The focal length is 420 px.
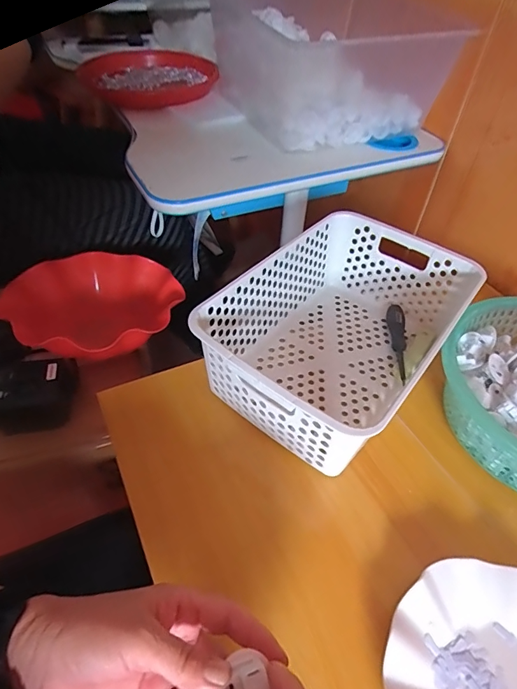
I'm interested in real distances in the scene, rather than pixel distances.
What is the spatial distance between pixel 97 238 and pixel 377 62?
0.49m

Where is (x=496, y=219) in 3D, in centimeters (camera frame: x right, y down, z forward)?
(36.9, -19.4, 65.0)

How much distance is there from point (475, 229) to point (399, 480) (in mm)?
470

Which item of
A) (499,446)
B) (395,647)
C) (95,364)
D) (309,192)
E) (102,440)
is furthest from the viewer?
(309,192)

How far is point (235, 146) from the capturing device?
69.8cm

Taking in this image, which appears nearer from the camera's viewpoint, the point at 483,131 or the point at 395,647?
the point at 395,647

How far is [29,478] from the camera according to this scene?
49.1 centimetres

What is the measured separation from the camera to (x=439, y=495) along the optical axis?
1.363 feet

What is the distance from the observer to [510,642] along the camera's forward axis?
33.3cm

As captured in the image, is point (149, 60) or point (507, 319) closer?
point (507, 319)

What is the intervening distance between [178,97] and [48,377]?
1.741ft

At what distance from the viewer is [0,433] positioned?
49.8 cm

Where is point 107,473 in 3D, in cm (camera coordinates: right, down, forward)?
(-19.4, 16.5, 53.8)

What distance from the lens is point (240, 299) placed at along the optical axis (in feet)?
1.53

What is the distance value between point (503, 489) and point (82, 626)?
1.312ft

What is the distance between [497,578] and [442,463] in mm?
112

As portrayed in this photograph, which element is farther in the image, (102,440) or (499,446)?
(102,440)

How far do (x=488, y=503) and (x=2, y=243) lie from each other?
759 millimetres

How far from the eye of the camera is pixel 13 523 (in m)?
0.52

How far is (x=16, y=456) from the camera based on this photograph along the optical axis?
1.592ft

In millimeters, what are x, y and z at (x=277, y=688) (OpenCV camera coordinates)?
(10, 187, 228)

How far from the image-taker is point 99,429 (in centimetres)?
51.1

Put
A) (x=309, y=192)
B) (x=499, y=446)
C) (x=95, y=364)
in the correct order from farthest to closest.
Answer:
(x=309, y=192)
(x=95, y=364)
(x=499, y=446)
